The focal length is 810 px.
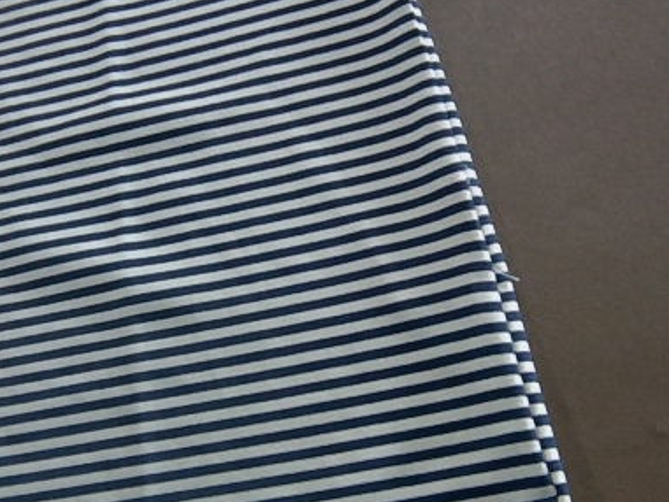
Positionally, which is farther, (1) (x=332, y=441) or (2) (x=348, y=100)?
(2) (x=348, y=100)

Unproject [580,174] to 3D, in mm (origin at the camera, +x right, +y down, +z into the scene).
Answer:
(76, -23, 249)

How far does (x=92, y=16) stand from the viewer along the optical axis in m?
0.304

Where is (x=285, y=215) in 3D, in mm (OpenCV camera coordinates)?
(-16, -12, 263)

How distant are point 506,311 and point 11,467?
0.527 ft

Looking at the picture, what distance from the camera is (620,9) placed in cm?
26.4

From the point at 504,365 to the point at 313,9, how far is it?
14.1 cm

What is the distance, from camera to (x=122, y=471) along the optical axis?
24.6cm

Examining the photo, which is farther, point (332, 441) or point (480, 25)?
point (480, 25)

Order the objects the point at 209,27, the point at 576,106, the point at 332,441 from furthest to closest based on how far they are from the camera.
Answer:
the point at 209,27 > the point at 576,106 > the point at 332,441

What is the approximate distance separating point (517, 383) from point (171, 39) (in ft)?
0.562

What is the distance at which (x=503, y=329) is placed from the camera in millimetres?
231

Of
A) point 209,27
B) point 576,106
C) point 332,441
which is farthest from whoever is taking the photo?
point 209,27

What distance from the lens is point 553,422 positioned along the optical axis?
0.746 ft

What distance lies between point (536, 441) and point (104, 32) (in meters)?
0.208

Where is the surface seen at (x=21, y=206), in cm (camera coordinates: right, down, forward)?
(-10.8, -1.5, 28.4)

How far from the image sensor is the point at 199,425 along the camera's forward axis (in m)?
0.246

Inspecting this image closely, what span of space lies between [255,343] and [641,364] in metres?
0.114

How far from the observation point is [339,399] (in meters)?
0.239

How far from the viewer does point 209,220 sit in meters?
0.268

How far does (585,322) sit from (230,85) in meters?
0.142

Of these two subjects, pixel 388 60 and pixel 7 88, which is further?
pixel 7 88

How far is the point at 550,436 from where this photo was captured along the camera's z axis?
0.219 metres
